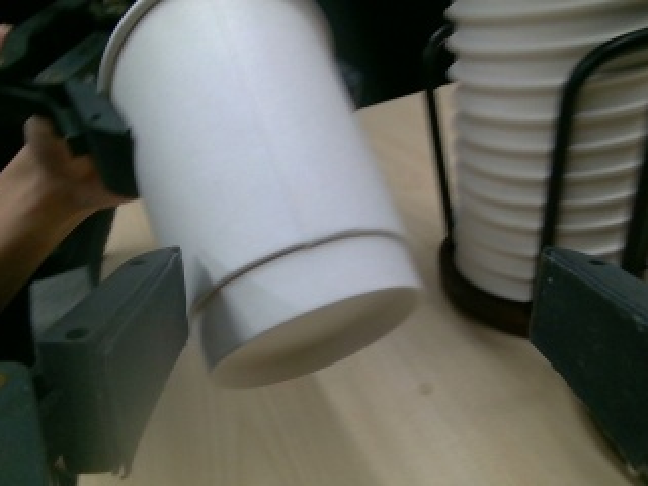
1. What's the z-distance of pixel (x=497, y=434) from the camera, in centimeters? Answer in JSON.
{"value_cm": 17.1}
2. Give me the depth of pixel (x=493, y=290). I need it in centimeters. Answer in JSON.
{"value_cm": 21.7}
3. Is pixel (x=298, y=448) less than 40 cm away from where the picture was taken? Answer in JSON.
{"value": true}
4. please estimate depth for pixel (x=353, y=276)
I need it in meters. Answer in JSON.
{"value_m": 0.097}
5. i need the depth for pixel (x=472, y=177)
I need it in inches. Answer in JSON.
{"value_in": 7.9}
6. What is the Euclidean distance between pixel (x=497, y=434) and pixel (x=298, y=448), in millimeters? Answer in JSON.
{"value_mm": 79}
